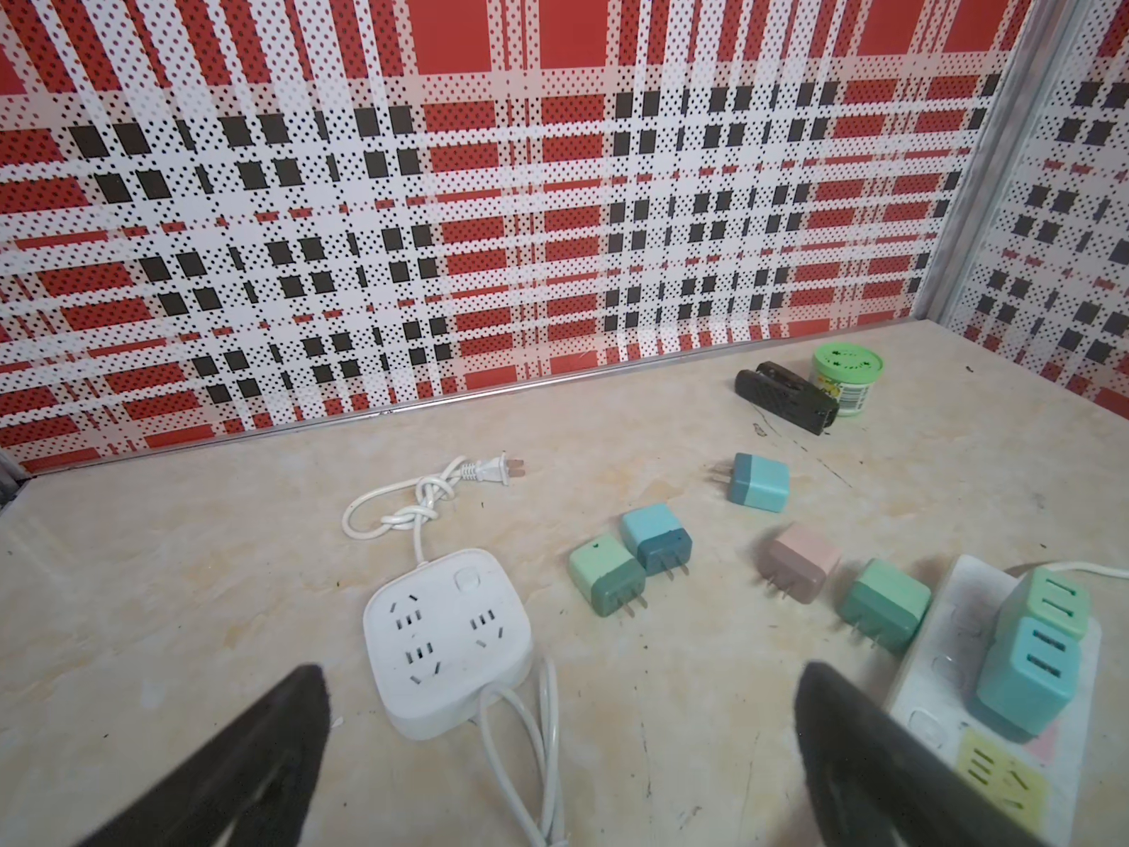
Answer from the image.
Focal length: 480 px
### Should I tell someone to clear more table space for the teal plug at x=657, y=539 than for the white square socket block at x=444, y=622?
no

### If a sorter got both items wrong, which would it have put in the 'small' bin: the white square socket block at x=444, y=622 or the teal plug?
the white square socket block

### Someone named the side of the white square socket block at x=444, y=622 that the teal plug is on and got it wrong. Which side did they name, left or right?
left

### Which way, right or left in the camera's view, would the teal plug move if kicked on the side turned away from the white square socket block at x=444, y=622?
left

